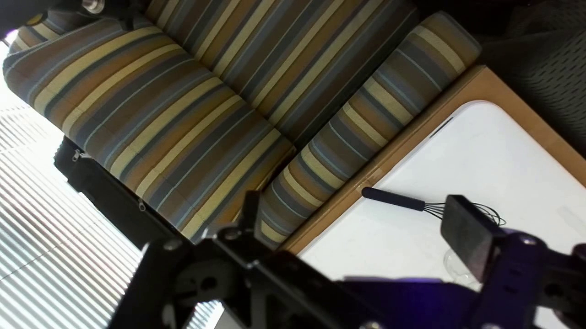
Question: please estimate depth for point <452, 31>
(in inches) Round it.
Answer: Close to 26 inches.

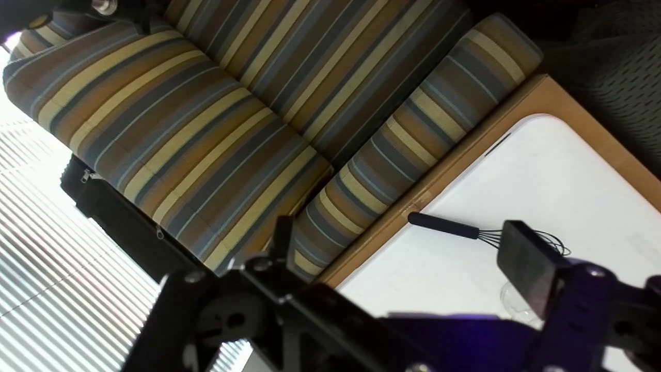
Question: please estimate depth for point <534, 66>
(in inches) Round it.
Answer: Close to 26 inches.

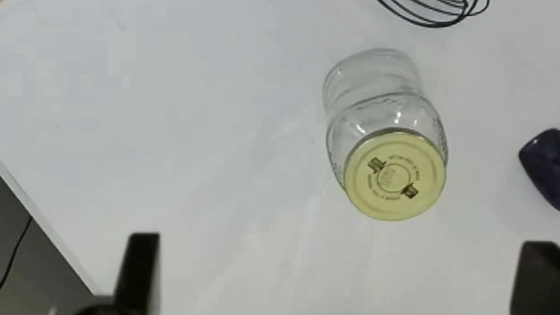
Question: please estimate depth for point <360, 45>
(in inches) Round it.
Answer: Close to 23 inches.

